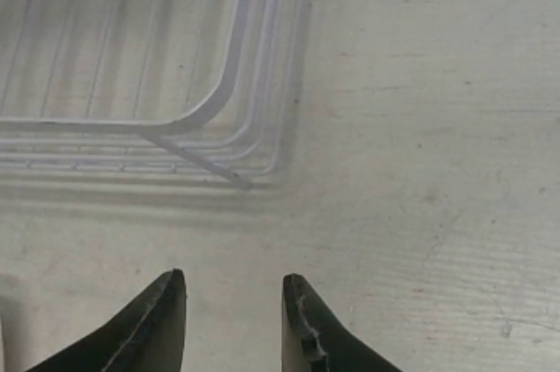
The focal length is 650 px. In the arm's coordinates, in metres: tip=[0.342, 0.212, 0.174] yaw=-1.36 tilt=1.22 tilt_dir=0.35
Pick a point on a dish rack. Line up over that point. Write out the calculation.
Dish rack: pixel (139, 61)
Going straight down, the gripper lands at: (368, 355)
Offset right in the picture: about -0.123 m
Offset up in the picture: about 0.169 m
Picture right, in the arm's axes = (cos(yaw), sin(yaw)) = (cos(-1.36), sin(-1.36)) = (0.209, -0.978)
Picture up, in the arm's axes = (-sin(yaw), cos(yaw)) = (0.978, 0.209)
Move = offset right * picture right + offset up * picture up = -0.123 * (0.209, -0.978) + 0.169 * (0.978, 0.209) = (0.140, 0.156) m
Goal = tip + move = (0.342, 0.212) + (0.140, 0.156) = (0.482, 0.368) m
Distance to move = sqrt(0.140^2 + 0.156^2) = 0.210 m
Lined up already (within 0.02 m)? 0.210 >= 0.02, so no
